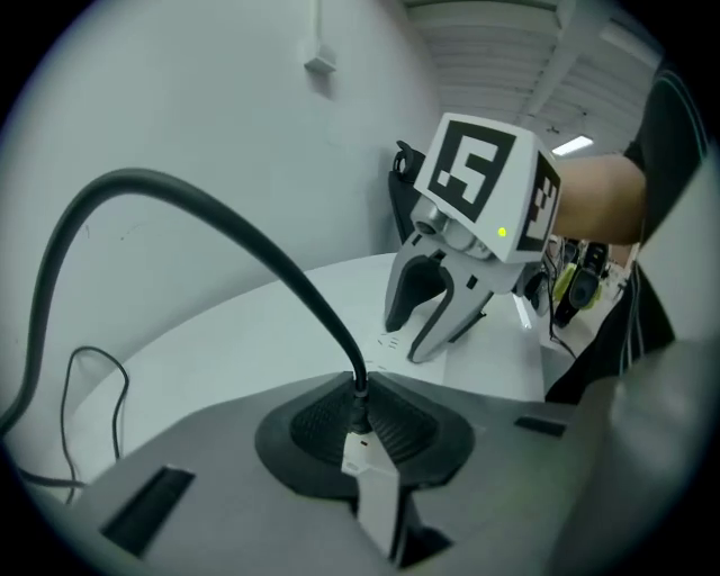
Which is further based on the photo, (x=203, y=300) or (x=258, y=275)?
(x=258, y=275)

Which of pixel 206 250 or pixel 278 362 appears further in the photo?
pixel 206 250

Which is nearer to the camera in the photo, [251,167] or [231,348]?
[231,348]

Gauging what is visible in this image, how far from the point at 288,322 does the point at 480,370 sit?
0.919 feet

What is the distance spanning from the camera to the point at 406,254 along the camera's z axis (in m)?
0.176

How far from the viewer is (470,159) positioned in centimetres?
7.3

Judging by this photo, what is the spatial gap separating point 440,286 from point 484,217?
0.130 metres

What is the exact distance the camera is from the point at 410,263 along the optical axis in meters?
0.172

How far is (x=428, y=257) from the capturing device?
15.3 centimetres

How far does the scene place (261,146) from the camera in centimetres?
26.8

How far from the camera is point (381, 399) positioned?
8.6 centimetres

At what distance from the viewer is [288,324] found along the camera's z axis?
241 millimetres

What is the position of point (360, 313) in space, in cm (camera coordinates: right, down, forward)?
(0.1, 4.1, 26.8)

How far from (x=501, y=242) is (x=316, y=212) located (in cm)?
48.1

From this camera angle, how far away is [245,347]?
20.2cm

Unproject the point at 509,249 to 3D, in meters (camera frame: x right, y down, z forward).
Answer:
(0.073, -0.019, 0.066)

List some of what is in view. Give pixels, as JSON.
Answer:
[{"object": "black plug", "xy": [358, 414]}]
